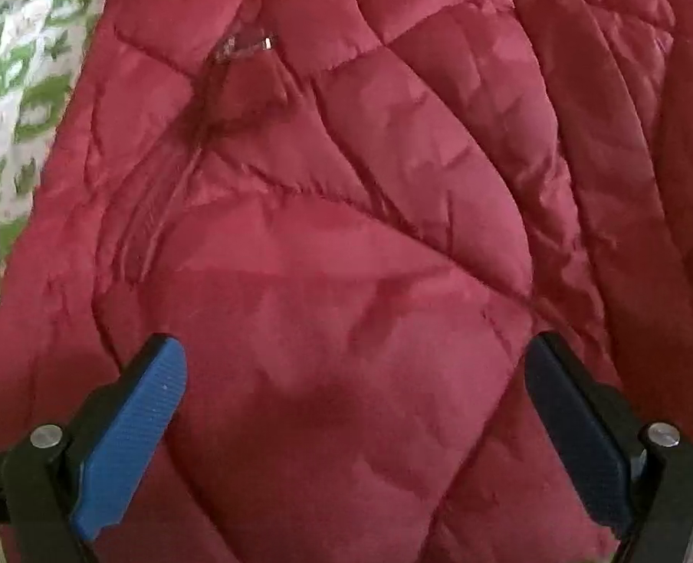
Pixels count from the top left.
Straight-line distance, point <425, 218> to the dark red quilted jacket @ <415, 136>: 3.5 cm.
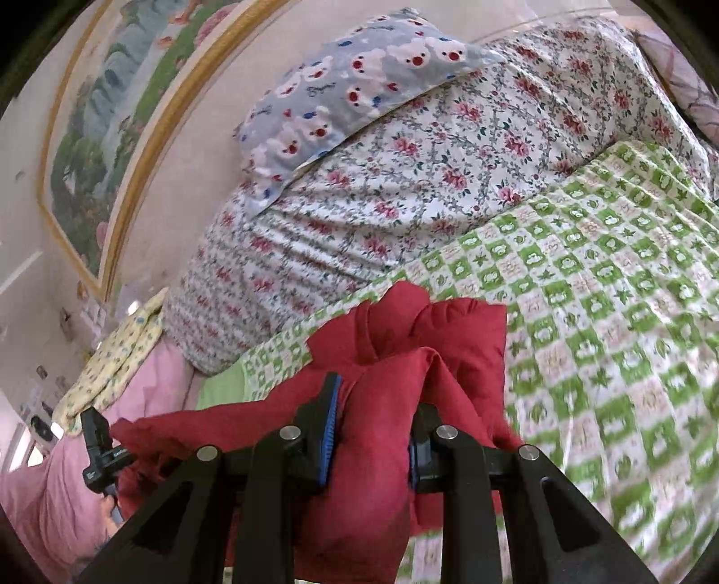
Straight-line distance, the grey-blue pillow @ <350, 76> to point <504, 340>: 49.5 cm.
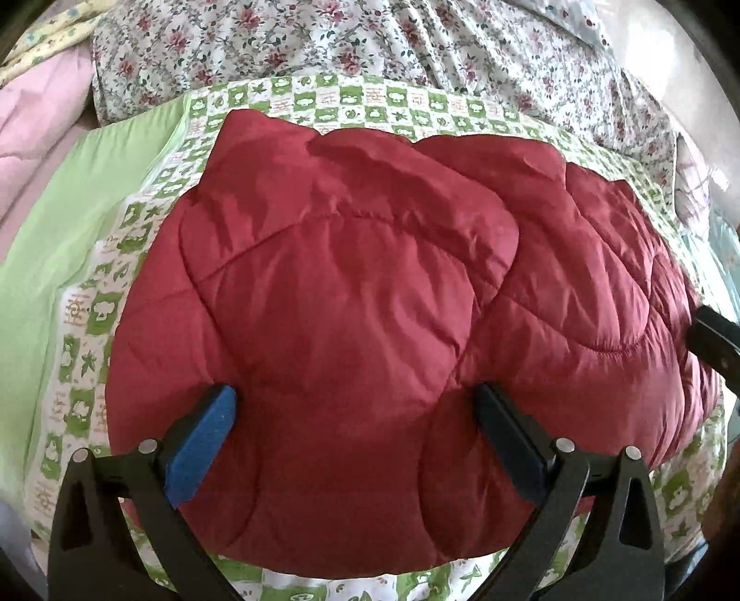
Straight-line distance, the red quilted jacket @ <370, 277> to point <407, 101>: 45.3 cm.
